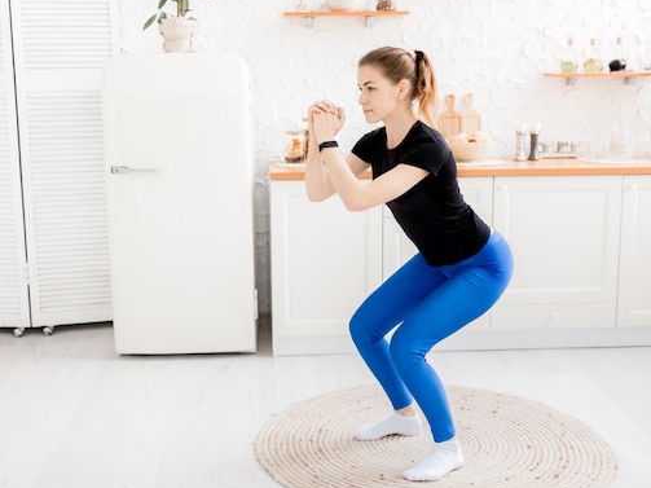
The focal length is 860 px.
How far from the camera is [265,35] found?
4.10m

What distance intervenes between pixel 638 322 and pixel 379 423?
157 centimetres

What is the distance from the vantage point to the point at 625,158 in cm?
399

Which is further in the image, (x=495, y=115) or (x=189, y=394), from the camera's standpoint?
(x=495, y=115)

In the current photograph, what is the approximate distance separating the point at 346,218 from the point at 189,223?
664 millimetres

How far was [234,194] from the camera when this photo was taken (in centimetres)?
359

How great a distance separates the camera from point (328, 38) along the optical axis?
13.5 feet

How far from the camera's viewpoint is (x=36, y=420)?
3.04 m

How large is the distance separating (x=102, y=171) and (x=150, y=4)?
0.82 meters

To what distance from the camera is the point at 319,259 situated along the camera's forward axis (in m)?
3.68

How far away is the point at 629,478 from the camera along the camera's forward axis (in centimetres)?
258

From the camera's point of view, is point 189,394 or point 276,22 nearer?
point 189,394

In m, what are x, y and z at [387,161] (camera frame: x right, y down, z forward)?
(0.18, -0.25, 2.55)

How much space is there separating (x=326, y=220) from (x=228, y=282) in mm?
498

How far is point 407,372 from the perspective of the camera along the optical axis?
8.08 ft

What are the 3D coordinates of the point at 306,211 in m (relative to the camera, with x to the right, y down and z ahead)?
(-0.08, -0.14, 3.64)

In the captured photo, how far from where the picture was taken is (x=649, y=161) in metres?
3.90

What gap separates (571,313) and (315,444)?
1510 millimetres

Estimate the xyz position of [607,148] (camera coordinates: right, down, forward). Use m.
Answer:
(1.39, -0.47, 4.24)

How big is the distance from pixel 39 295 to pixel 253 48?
5.08 feet
